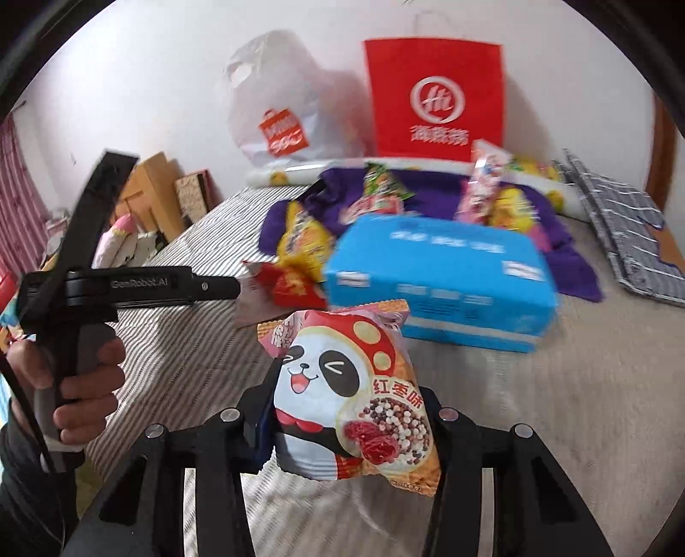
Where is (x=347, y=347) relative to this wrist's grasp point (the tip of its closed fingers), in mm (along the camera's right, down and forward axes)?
(2, -20, -43)

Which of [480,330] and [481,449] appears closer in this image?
[481,449]

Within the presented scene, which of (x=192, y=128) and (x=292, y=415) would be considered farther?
(x=192, y=128)

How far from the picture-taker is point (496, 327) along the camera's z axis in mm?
147

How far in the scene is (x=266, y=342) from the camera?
13.3 cm

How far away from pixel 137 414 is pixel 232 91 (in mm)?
524

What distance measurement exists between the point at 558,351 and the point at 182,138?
1.02 meters

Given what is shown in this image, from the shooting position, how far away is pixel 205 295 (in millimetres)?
167

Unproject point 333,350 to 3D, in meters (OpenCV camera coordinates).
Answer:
(-0.002, 0.017, 0.086)

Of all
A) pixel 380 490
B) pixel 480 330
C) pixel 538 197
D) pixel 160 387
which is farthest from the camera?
pixel 538 197

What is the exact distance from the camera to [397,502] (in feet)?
0.35

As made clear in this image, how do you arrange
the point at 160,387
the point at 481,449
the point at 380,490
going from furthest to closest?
the point at 160,387 → the point at 380,490 → the point at 481,449

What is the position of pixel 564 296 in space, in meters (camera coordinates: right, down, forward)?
(0.223, -0.001, 0.189)

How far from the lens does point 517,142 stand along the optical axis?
37.5 centimetres

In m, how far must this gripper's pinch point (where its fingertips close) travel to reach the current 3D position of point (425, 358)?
0.07

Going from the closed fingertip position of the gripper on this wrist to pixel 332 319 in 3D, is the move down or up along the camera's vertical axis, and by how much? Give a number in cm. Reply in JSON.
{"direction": "up", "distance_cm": 2.8}

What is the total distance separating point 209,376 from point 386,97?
467 millimetres

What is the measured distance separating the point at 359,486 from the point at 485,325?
0.12 metres

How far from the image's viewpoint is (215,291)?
0.17 metres

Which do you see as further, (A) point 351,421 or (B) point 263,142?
(B) point 263,142

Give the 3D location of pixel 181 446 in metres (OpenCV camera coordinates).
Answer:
(-0.050, 0.047, 0.063)

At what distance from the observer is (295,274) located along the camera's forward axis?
8.30 inches

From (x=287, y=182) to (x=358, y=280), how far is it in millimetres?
377

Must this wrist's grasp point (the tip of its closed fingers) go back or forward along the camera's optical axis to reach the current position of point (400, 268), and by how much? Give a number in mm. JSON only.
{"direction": "forward", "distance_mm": 27}

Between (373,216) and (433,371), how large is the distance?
0.13 metres

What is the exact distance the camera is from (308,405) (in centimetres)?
7.5

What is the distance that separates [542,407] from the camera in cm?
12.4
